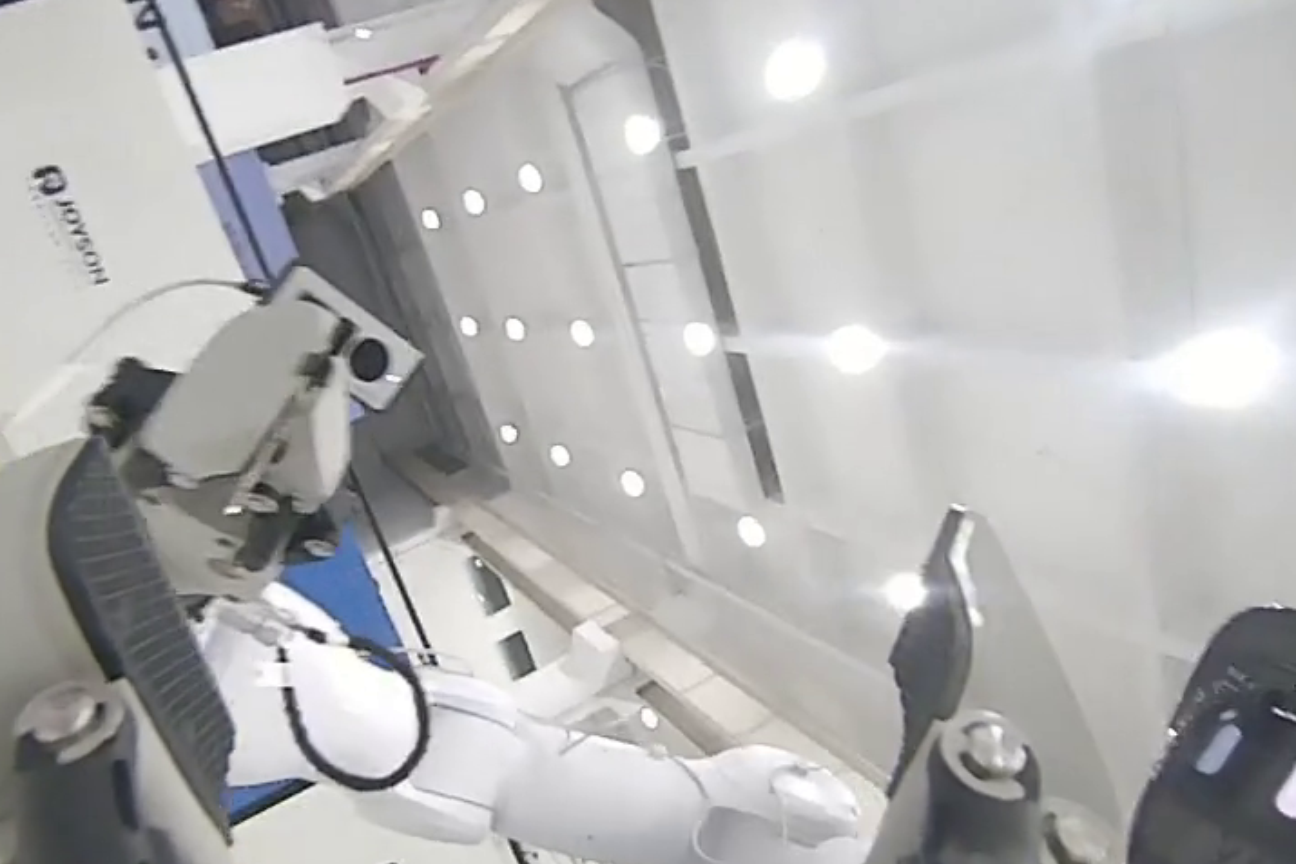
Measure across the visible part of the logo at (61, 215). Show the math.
True size ~ 38.4 cm
Opposite edges: (41, 169), (92, 285)
Apparent size = sqrt((92 - 41)**2 + (285 - 169)**2) = 127 px
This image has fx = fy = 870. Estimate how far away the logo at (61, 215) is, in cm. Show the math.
Depth = focal length * true size / apparent size = 870 * 38.4 / 127 = 263.1 cm
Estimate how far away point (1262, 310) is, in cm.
652.7
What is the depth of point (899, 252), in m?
8.798
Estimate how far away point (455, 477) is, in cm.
1283.6
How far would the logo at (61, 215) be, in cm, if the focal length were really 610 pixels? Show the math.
Depth = focal length * true size / apparent size = 610 * 38.4 / 127 = 184.4 cm
